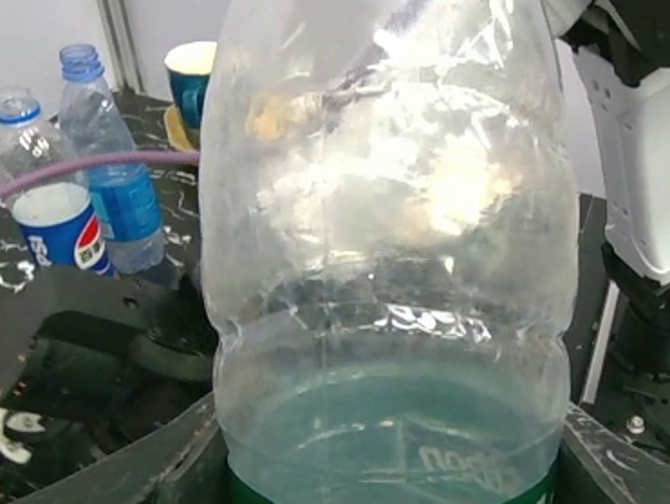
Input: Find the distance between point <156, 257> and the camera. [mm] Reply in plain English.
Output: The distance from the camera to point <156, 257> comes out to 734 mm.
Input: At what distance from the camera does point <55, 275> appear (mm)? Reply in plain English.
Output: The z-distance from the camera to point <55, 275> is 331 mm.
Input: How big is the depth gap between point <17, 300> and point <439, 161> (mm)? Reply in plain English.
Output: The front-to-back separation from point <439, 161> back to point <17, 300> is 247 mm.
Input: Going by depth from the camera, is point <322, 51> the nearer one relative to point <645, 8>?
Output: yep
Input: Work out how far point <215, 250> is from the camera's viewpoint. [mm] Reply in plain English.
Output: Point <215, 250> sits 103 mm from the camera.
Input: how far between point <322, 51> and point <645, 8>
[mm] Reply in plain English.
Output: The actual distance between point <322, 51> and point <645, 8> is close to 275 mm.
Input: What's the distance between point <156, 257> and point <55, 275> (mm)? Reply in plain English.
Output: The real-world distance between point <156, 257> and point <55, 275> is approximately 406 mm.
